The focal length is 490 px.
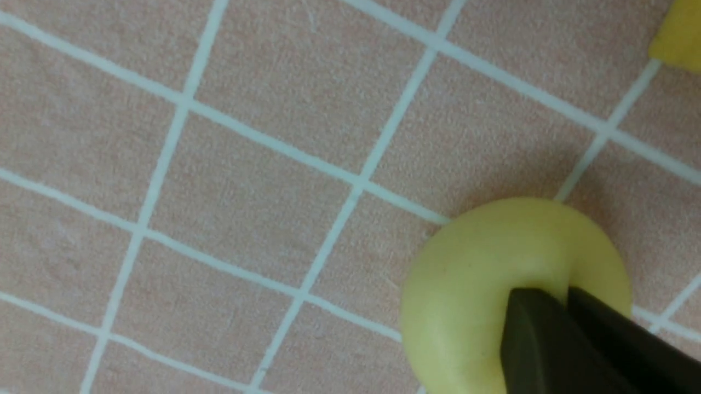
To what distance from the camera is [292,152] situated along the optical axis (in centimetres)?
12.8

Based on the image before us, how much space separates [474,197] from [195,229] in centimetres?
7.6

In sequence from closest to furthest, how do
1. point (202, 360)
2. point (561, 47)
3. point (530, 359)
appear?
1. point (530, 359)
2. point (561, 47)
3. point (202, 360)

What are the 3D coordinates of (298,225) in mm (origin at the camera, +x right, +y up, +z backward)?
(-15, -6, -136)

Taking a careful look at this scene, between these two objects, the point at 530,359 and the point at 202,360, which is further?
the point at 202,360

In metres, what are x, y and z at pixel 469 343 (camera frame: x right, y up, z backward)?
(0.026, -0.031, -0.111)

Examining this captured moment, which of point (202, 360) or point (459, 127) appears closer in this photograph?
point (459, 127)

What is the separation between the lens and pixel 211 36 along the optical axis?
0.118m

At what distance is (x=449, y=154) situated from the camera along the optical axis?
4.98 inches

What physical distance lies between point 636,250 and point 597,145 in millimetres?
33

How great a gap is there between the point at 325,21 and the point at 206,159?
4.7cm

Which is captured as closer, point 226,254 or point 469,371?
point 469,371

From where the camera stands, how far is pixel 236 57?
120 mm

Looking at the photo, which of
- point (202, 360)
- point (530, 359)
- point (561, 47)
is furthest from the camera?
point (202, 360)

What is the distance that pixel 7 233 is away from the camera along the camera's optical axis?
0.140m

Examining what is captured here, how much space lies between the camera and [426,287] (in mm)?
117

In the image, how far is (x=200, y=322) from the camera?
149 millimetres

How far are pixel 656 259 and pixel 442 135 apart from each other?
6.9cm

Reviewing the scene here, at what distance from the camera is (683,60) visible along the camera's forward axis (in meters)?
0.108

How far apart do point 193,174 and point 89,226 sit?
3.5 cm

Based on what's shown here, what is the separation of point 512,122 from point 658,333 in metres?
0.078

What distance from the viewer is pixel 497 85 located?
120 mm

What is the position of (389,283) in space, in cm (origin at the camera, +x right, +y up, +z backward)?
(1.0, -2.3, -14.1)
